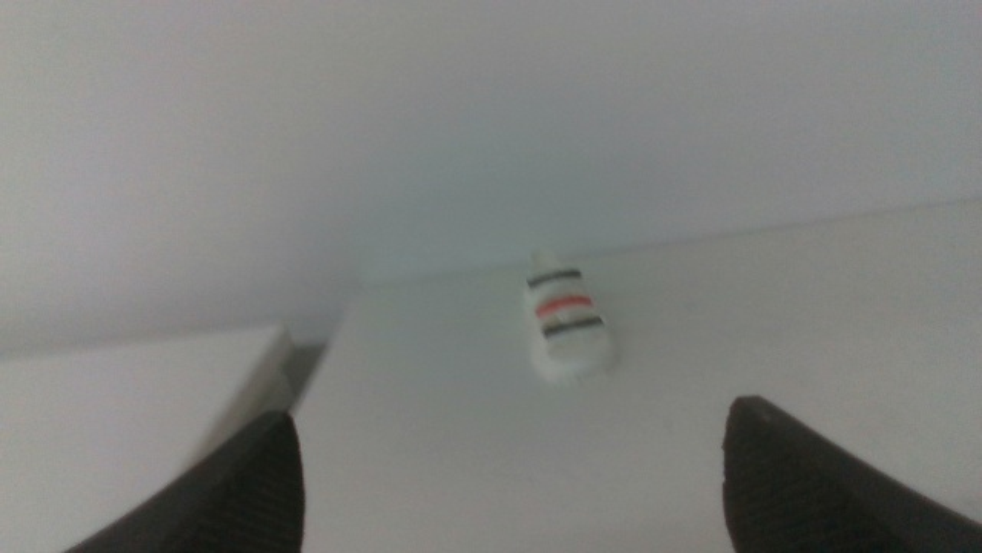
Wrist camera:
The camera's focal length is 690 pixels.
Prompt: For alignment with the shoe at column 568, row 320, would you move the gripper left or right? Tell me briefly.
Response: Right, judging by the image.

